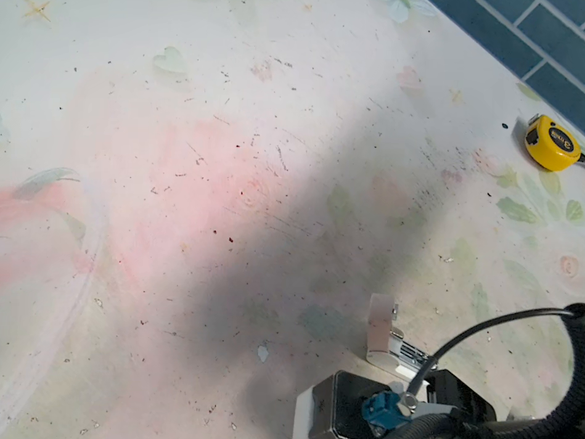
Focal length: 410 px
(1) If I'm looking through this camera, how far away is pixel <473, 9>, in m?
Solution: It's about 0.723 metres away.
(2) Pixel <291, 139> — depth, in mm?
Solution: 453 millimetres, roughly.
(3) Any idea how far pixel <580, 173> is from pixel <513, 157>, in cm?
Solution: 9.9 centimetres
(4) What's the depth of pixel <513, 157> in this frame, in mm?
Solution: Roughly 590 millimetres.
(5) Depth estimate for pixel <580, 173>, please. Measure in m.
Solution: Its depth is about 0.630 metres.
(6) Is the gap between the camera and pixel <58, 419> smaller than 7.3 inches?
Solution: no
